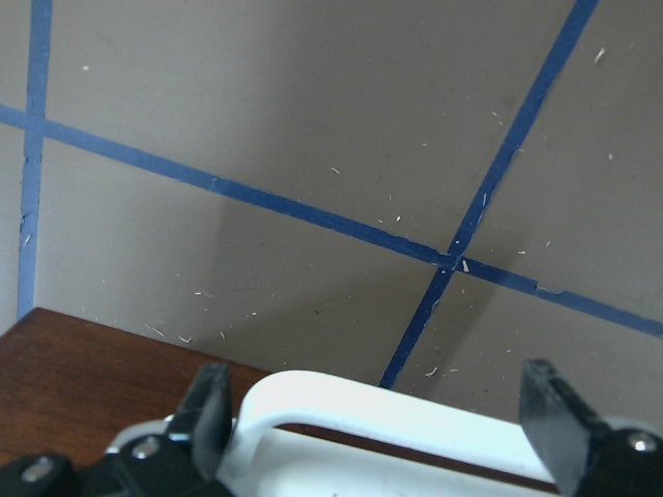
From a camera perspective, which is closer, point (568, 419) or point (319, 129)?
point (568, 419)

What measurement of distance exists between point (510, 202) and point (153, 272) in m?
0.210

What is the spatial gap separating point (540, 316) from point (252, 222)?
181mm

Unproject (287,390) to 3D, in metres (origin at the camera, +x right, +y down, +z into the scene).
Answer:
(-0.018, 0.051, 0.170)

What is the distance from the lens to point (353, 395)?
17.1cm

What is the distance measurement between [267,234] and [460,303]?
12.2 centimetres

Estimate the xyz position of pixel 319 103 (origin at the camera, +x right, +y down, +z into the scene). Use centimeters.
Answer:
(-1.0, -7.2, 24.3)

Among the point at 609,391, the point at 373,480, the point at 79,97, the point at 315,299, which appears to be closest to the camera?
the point at 373,480

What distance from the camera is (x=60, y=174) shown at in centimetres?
26.7

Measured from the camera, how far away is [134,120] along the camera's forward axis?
0.824 feet

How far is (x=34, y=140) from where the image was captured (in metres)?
0.259

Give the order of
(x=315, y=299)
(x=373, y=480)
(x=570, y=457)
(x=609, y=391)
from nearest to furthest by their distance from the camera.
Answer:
1. (x=570, y=457)
2. (x=373, y=480)
3. (x=315, y=299)
4. (x=609, y=391)

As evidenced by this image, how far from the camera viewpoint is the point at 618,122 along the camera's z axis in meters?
0.240

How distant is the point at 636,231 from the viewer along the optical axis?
0.871 ft

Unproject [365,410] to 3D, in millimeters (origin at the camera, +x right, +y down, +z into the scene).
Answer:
(9, 57, 168)

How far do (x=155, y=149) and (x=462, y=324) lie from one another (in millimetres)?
204

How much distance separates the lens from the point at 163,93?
0.244 m

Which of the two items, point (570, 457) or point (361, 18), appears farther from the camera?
point (361, 18)

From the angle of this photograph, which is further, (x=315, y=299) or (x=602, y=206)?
(x=315, y=299)

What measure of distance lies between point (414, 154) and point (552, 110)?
0.070 meters

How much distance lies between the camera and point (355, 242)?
0.277 meters

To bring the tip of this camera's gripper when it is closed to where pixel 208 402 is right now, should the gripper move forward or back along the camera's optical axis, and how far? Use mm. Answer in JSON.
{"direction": "back", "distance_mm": 37}

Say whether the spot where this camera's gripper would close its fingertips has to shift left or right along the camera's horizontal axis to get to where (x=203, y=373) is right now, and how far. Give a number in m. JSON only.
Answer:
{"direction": "left", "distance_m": 0.049}

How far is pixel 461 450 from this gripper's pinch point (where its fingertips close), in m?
0.046

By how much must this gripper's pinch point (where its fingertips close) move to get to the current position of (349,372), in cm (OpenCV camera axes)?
(-0.5, 4.4, 16.0)

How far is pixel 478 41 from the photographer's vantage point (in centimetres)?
22.7

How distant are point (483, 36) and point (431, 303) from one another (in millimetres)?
149
